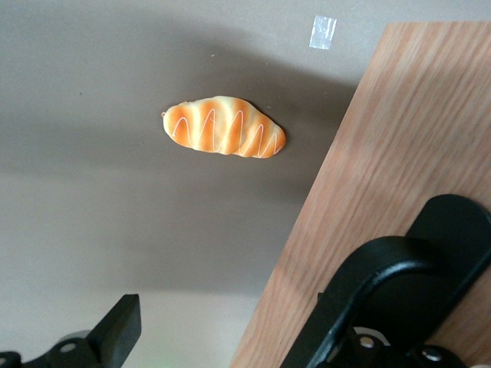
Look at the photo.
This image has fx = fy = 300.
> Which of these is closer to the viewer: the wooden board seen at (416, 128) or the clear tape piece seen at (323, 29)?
wooden board
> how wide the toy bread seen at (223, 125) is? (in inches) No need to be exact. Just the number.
2
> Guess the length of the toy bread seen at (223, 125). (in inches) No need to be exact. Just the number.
5
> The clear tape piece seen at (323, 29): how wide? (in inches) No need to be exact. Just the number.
1
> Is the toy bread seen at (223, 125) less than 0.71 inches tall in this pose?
Nope.
